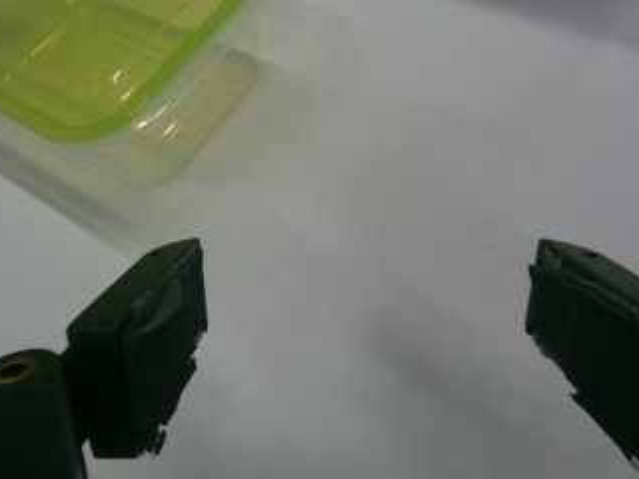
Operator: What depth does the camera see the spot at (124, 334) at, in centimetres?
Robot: 6.6 centimetres.
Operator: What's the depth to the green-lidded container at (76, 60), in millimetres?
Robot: 223 millimetres.
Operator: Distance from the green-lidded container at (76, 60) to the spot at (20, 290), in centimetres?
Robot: 12.1 centimetres.
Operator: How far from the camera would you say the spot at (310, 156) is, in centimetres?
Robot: 18.7 centimetres.
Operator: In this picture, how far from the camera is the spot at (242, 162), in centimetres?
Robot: 19.0 centimetres.
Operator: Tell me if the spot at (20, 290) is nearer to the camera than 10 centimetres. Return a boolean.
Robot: False
